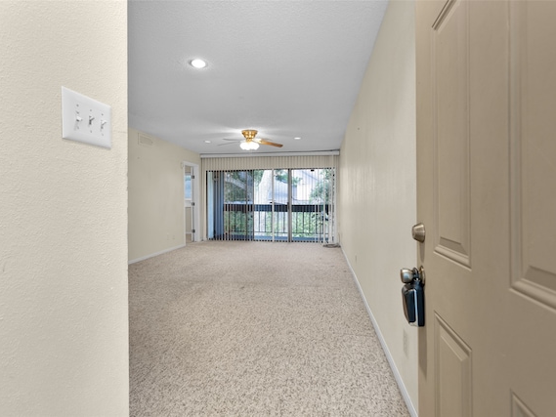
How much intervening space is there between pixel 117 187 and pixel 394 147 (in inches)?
57.8

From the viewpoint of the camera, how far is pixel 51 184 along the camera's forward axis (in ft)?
2.07

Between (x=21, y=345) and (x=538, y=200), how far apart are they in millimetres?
985

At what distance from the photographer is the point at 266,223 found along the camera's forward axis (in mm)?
7567

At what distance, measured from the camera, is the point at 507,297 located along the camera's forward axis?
1.42ft

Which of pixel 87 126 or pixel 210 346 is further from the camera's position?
pixel 210 346

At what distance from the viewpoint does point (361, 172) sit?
3021 millimetres

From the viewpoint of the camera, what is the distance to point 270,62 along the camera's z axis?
246cm

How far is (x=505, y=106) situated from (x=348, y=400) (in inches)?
62.7

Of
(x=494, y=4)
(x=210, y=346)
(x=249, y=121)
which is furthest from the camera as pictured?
(x=249, y=121)

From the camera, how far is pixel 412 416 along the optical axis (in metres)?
1.34

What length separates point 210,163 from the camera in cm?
741

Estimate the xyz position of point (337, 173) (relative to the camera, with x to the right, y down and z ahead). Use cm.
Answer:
(152, -90, 697)

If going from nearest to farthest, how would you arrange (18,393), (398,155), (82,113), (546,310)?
1. (546,310)
2. (18,393)
3. (82,113)
4. (398,155)

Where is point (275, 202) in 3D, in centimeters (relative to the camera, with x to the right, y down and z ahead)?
(-9, -16, 743)

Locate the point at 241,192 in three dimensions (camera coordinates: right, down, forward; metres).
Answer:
(-1.03, -0.44, 7.58)

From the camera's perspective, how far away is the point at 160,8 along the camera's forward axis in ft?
5.79

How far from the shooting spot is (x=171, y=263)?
4724 mm

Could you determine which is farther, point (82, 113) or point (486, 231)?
point (82, 113)

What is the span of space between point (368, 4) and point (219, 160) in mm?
6036

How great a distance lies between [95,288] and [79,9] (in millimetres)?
763

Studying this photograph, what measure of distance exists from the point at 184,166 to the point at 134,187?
200 cm
